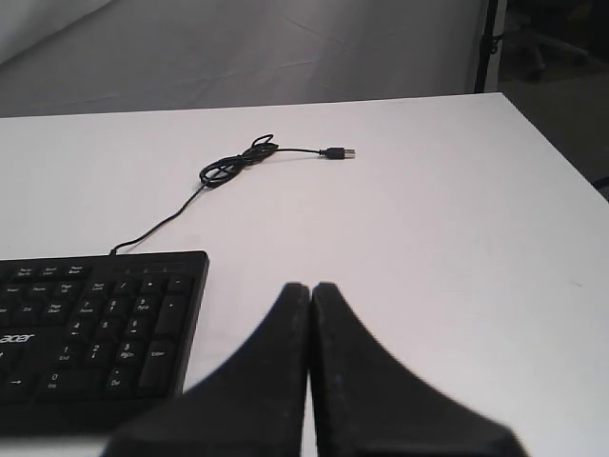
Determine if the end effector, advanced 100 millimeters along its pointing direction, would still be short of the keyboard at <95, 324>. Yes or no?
Yes
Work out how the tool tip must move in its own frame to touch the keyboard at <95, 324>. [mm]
Move 138 millimeters left, 107 millimeters down and 169 millimeters forward.
